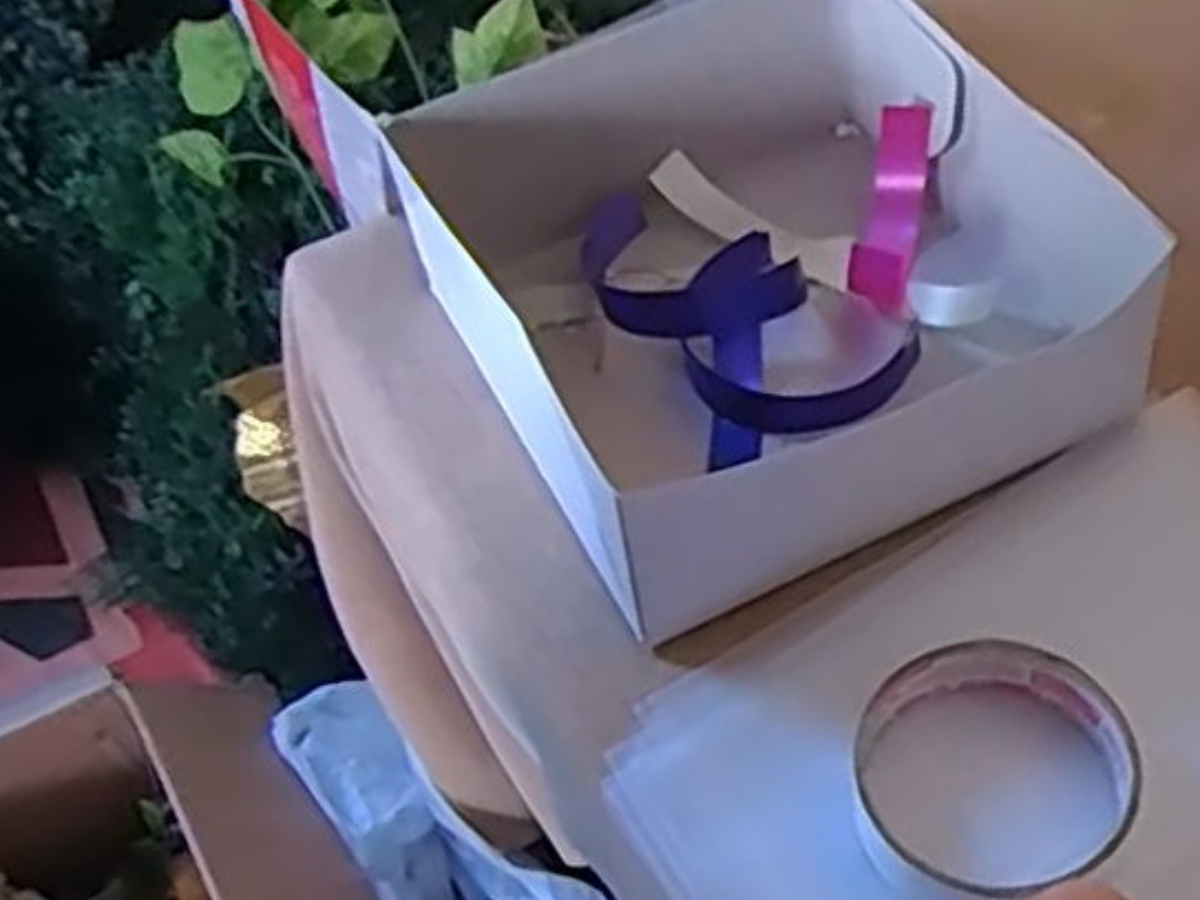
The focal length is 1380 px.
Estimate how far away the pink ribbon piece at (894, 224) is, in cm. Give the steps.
Opposite edges: (910, 103), (876, 310)
Actual size ~ 7.9 cm
Size in pixels = sqrt((910 - 876)**2 + (310 - 103)**2) = 210 px
Depth = focal length * actual size / size in pixels = 1380 * 7.9 / 210 = 51.9 cm
